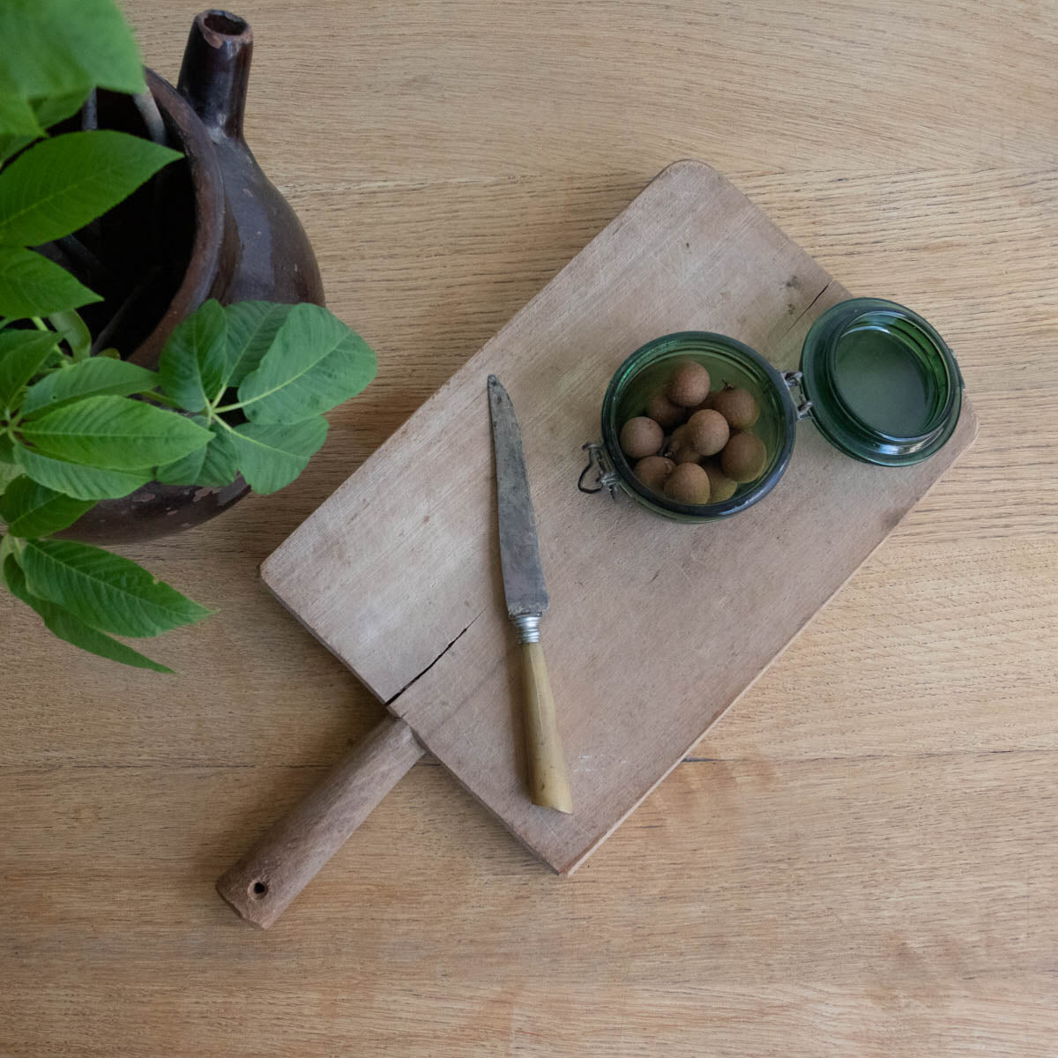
Q: What distance is the clay pitcher near column 212, row 252 from the camera at? (in cm)
A: ~58.8 cm
Q: Distance from the knife near column 527, row 603 to the green glass jar near column 835, row 381? (in cm)
A: ~19.2 cm
Q: Check: the green glass jar near column 835, row 381 nearer than 100 cm to camera? (Y/N)
A: Y
Q: Report the depth value at the knife near column 527, row 603. (in cm)
A: ~77.8 cm
Q: If you measured straight from the wooden cutting board near column 596, row 552 to the clay pitcher near column 212, row 252 with a ruler, what would you get? (in cm)
A: ~28.5 cm
Q: How far is the glass jar lid near column 882, row 382 from me, looking through this camera? (in cm)
A: ~78.6 cm
Q: Distance, the glass jar lid near column 882, row 382 to the pile of nuts near column 695, row 439? (in cm)
A: ~11.6 cm
Q: Tell me how far into the scene the wooden cutting board near column 596, row 552 sits, measured from the camera. (in cm)
A: ~79.3 cm
